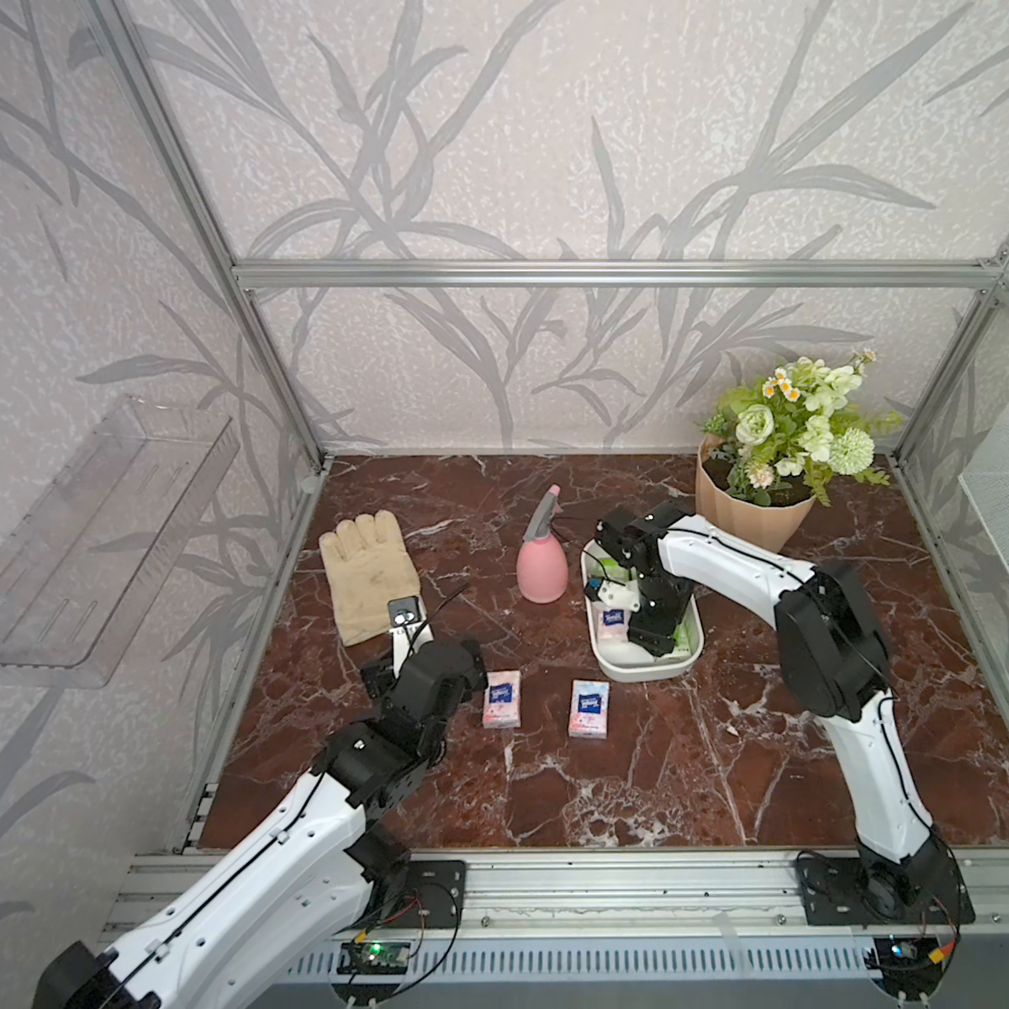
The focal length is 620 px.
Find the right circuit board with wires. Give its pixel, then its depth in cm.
(906, 966), 73.5 cm
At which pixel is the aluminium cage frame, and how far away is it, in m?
(879, 897), 0.665 m
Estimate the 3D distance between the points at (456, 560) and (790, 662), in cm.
64.6
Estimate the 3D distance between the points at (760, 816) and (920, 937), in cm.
21.1
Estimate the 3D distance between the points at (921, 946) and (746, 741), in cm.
29.2
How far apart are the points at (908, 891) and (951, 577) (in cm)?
62.2
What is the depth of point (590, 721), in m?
0.859
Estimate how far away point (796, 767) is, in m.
0.851
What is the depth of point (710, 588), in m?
0.686
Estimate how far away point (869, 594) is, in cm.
102.5
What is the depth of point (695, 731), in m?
0.881
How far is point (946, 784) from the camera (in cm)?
84.0
